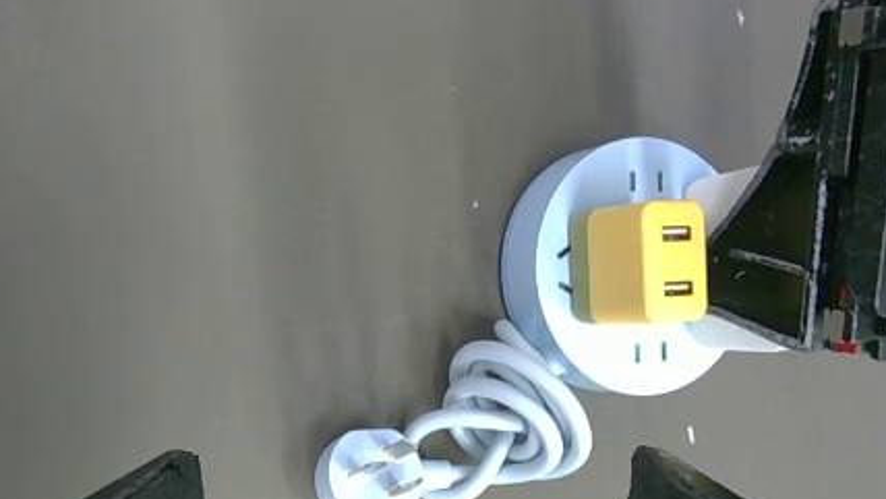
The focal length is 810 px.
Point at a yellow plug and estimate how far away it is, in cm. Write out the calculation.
Pixel: (638, 251)
Opposite edges: (639, 203), (639, 321)
Size in pixels = 321 − 203 = 118 px
True size ≈ 3.8 cm
Depth = focal length × true size / size in pixels = 810 × 3.8 / 118 = 26.1 cm
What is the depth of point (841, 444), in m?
0.393
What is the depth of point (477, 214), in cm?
32.0
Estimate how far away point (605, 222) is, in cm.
27.9
